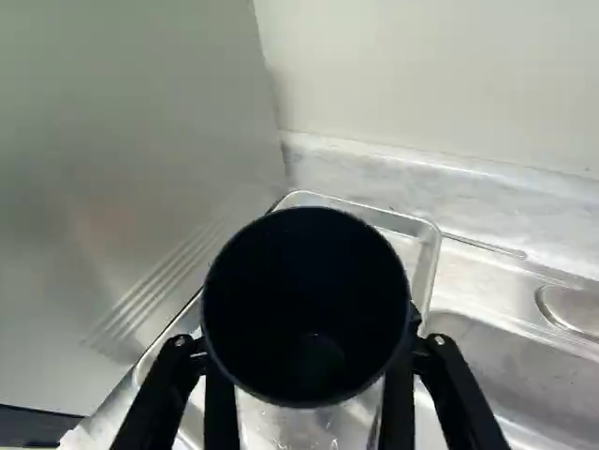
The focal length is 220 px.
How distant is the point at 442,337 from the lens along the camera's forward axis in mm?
118

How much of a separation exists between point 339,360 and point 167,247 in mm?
183

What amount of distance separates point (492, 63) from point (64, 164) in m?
0.36

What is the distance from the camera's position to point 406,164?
0.976 ft

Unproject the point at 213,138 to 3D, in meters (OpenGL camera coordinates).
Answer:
(-0.092, 0.095, -0.220)

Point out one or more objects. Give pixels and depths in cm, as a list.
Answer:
- dark round cup [307,300]: 16.7 cm
- shallow metal tray [431,253]: 28.0 cm

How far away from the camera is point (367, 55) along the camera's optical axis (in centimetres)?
25.6

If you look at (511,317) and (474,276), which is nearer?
(511,317)

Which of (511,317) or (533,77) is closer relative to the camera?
(533,77)

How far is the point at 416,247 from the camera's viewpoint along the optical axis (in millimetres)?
303

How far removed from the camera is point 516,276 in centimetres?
27.0

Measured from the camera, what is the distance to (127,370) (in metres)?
0.21

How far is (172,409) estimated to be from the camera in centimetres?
9.5

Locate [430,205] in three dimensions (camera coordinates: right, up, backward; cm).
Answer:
(17.4, 4.1, -31.7)

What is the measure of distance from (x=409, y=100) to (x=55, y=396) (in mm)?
434

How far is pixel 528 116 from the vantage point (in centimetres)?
22.6

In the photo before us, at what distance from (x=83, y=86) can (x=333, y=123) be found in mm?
277

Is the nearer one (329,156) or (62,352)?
(62,352)
